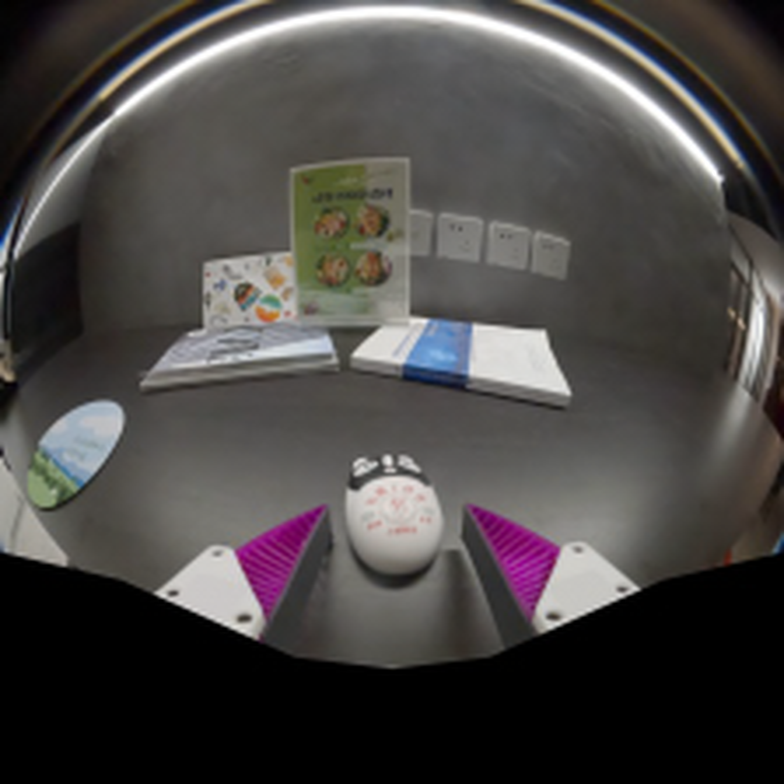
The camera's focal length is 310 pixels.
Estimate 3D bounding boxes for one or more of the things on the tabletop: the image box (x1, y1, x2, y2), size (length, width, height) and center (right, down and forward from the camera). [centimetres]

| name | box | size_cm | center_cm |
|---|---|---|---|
| white computer mouse | [346, 455, 444, 574] | [7.6, 5.4, 4.4] | [0.0, 7.9, 17.9] |

